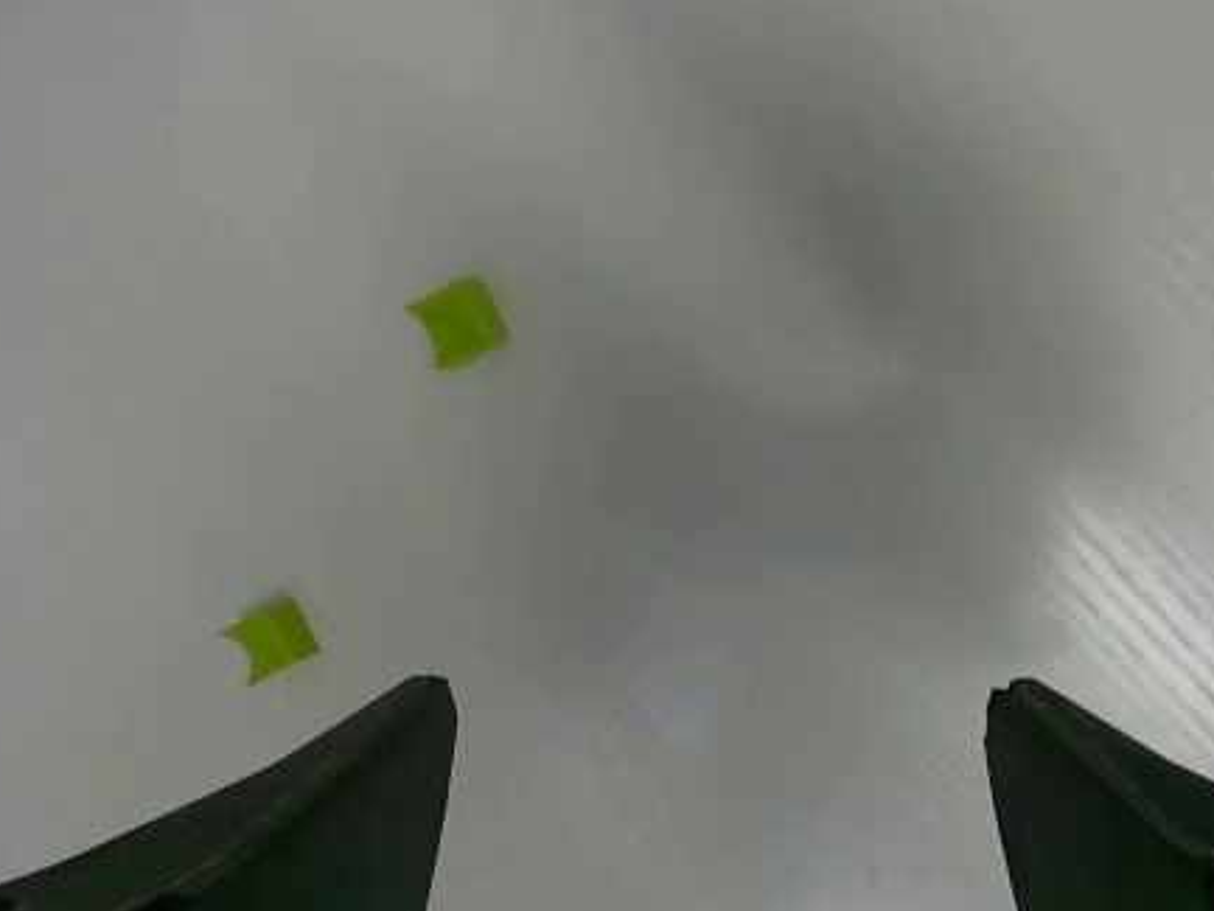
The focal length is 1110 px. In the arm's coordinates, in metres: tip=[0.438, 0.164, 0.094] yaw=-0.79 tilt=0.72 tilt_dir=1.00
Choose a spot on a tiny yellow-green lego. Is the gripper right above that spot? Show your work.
Tiny yellow-green lego: at (466, 320)
Going straight down, the gripper lands at: (809, 562)
Offset right in the image ~ -0.080 m
Offset up in the image ~ 0.055 m
Image right, in the arm's axes = (cos(yaw), sin(yaw)) = (cos(-0.79), sin(-0.79)) = (0.704, -0.710)
Image up, in the arm's axes = (-sin(yaw), cos(yaw)) = (0.710, 0.704)
Move = offset right * image right + offset up * image up = -0.080 * (0.704, -0.710) + 0.055 * (0.710, 0.704) = (-0.017, 0.096) m
New position = tip + move = (0.438, 0.164) + (-0.017, 0.096) = (0.421, 0.260) m
Length of the move = sqrt((-0.017)**2 + 0.096**2) = 0.097 m
Lined up (within 0.02 m)? 0.097 >= 0.02, so no
